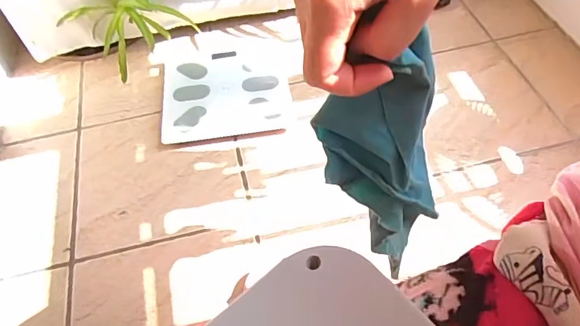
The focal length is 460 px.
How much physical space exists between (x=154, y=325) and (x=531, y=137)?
72.7 centimetres

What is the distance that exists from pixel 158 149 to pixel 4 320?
370mm

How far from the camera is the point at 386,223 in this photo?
1.094 feet

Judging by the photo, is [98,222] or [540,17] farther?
[540,17]

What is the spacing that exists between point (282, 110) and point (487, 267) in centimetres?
62.9

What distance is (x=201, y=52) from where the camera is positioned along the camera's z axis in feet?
3.410

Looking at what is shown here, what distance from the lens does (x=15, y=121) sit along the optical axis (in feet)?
3.179

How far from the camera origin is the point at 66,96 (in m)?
0.984

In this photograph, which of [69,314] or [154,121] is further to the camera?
[154,121]

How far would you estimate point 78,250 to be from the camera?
2.520 feet

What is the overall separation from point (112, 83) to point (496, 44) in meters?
0.846

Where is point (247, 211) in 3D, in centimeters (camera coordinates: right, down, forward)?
(-7.3, 8.4, 79.5)

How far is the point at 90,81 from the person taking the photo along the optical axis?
101.6 cm

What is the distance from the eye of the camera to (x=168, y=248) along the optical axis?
0.756m

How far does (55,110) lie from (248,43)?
17.24 inches

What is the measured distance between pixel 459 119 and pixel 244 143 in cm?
41.7

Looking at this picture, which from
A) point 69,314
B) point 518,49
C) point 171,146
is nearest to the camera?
point 69,314

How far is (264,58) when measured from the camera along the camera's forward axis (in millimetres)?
1011

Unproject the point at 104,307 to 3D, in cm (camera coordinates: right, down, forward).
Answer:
(-28.3, 22.0, 70.7)

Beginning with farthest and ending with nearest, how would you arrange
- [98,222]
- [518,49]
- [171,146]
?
[518,49] → [171,146] → [98,222]

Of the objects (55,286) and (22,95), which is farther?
(22,95)

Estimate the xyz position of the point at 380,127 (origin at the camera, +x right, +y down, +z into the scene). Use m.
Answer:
(0.058, -0.023, 0.297)

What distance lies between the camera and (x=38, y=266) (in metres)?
0.755
